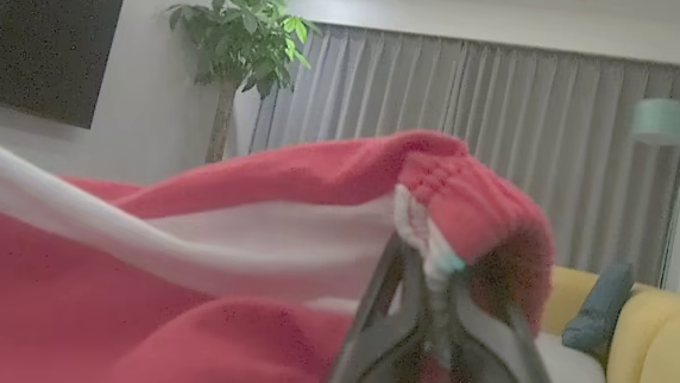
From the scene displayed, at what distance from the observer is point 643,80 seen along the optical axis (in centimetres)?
360.3

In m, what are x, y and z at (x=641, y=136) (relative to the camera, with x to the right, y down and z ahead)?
(1.696, -0.315, 3.098)

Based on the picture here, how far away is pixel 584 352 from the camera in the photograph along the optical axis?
228.8 centimetres

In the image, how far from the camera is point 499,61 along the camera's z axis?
3985 mm

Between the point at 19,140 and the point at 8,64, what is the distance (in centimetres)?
35.5

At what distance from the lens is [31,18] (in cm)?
274.1

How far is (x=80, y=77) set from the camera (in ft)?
9.868

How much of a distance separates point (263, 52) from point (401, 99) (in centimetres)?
104.8

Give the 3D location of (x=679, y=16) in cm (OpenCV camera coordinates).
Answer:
(214.9, -112.4, 344.0)

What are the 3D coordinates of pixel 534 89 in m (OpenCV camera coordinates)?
(1.326, -0.699, 3.866)

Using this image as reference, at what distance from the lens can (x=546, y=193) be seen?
12.219 ft

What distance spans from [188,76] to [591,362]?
2.844 metres

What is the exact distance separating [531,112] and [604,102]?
48.0 centimetres

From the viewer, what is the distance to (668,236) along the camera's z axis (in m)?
3.417

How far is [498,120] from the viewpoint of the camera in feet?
12.878

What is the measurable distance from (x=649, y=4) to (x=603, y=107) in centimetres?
69.9

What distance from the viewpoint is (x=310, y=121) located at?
4.441 metres

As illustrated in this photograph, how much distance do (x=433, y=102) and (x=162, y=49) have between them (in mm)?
1767
